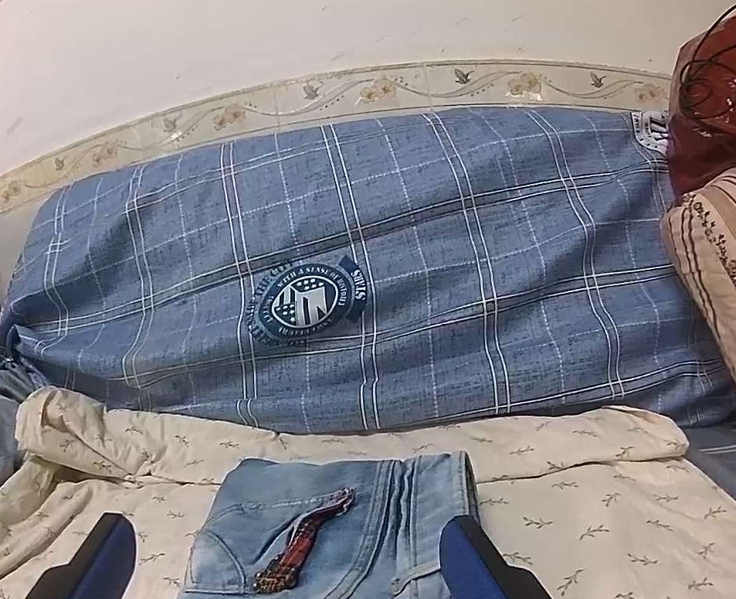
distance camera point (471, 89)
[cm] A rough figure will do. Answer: 87
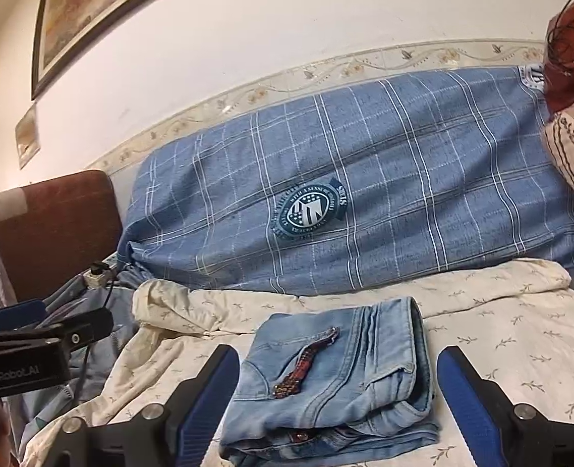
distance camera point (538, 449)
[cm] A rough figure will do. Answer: 4
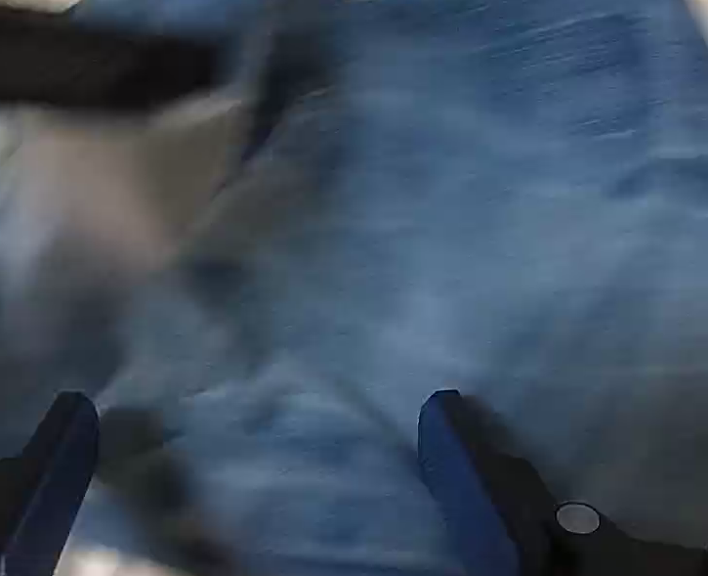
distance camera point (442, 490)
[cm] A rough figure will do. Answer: 11
